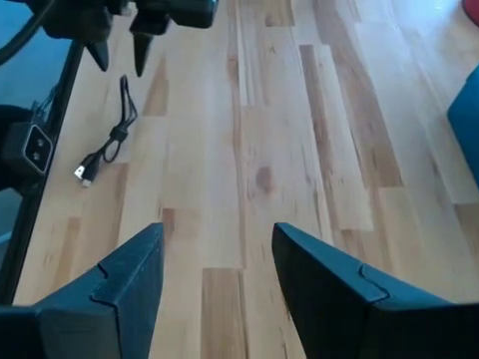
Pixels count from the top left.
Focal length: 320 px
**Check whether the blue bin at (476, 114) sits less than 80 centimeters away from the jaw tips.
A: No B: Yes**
B: Yes

